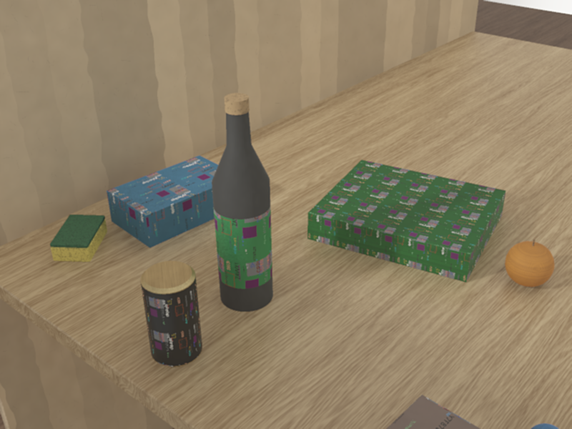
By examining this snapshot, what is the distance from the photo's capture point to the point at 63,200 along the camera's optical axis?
1187 mm

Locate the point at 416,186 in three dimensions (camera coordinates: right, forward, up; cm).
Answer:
(22.1, 117.2, 4.8)

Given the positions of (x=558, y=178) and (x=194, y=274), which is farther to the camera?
(x=558, y=178)

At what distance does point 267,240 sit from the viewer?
0.929 m

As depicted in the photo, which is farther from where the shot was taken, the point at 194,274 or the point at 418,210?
the point at 418,210

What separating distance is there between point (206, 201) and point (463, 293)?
0.442m

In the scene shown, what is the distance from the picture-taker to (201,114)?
1.373m

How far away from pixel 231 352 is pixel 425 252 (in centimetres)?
33.2

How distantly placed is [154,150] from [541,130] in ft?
2.698

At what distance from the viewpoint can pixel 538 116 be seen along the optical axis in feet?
5.113

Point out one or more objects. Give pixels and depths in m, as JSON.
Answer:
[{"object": "box", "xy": [165, 201], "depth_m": 1.115}]

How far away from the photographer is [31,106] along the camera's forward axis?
1.083m

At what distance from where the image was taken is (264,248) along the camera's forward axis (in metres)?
0.927

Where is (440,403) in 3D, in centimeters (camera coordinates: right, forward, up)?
(18.1, 81.2, -22.2)

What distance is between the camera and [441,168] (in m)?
1.342

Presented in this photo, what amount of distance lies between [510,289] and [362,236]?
23.1 centimetres

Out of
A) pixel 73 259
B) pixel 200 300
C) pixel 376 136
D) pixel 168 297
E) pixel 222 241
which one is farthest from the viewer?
pixel 376 136

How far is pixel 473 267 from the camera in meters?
1.045
